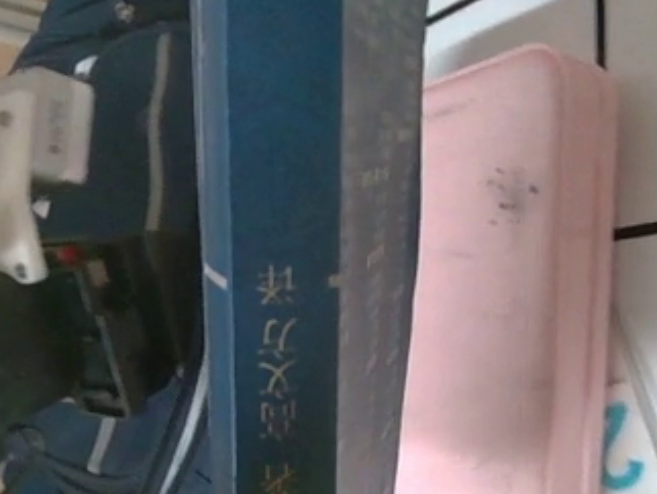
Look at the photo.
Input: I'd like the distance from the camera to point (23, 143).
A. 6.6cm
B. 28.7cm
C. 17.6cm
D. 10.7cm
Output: B.
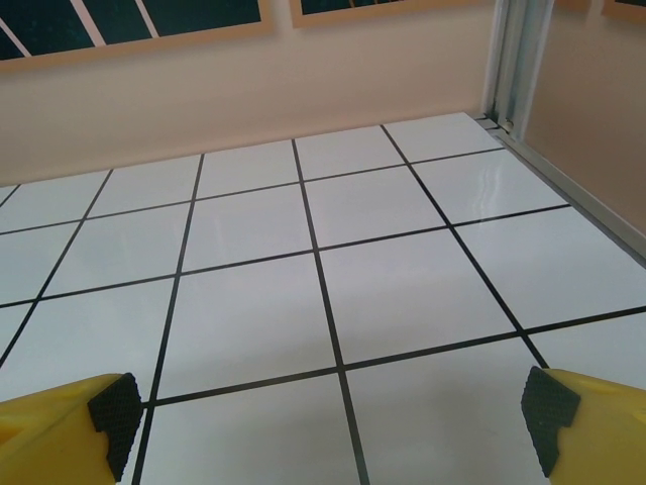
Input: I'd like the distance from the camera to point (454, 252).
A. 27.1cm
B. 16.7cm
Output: A.
